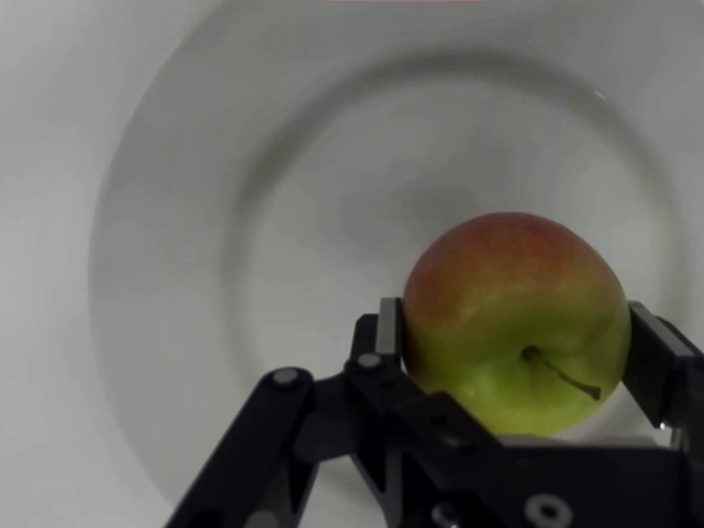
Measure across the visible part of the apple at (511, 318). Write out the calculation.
Real span ≈ 6.7 cm
Edge pixels: (418, 260), (616, 385)
Apparent span = √((616 − 418)² + (385 − 260)²) = 234 px
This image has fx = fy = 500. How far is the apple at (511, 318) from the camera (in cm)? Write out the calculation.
Depth = focal length × real span ÷ apparent span = 500 × 6.7 ÷ 234 = 14.3 cm
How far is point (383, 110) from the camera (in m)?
0.179
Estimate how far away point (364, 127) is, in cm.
18.0
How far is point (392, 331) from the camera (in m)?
0.143
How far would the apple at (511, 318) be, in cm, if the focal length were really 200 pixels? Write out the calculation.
Depth = focal length × real span ÷ apparent span = 200 × 6.7 ÷ 234 = 5.7 cm
